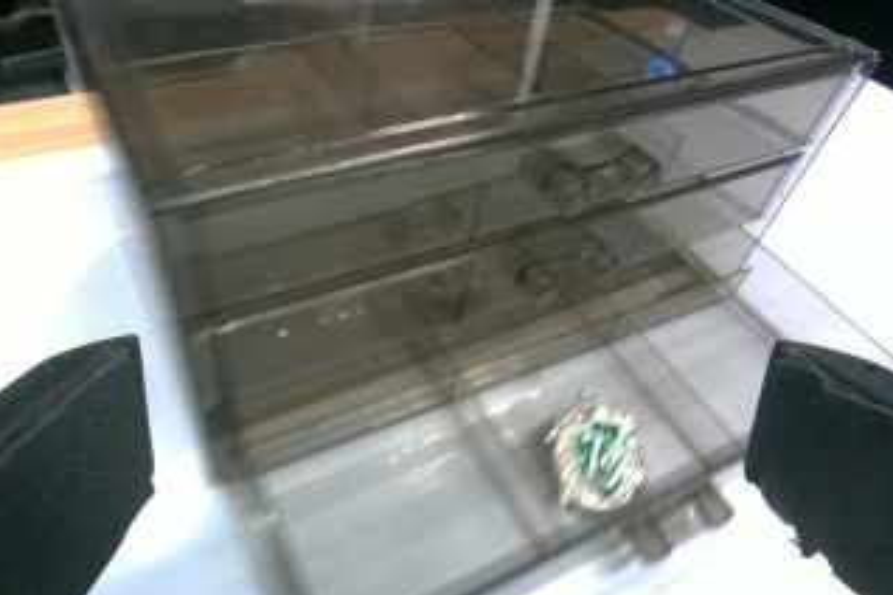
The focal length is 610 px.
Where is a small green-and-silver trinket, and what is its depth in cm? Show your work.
Location: (593, 453)
Opposite edges: (552, 460), (640, 439)
Apparent span = √((640 − 552)² + (460 − 439)²) = 90 px
True span ≈ 3.1 cm
Distance = focal length × true span / apparent span = 610 × 3.1 / 90 = 21.0 cm
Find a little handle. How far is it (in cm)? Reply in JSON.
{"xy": [678, 523], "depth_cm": 17.7}
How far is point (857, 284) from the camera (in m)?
0.282
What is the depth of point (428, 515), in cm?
18.7
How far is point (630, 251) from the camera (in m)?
0.210
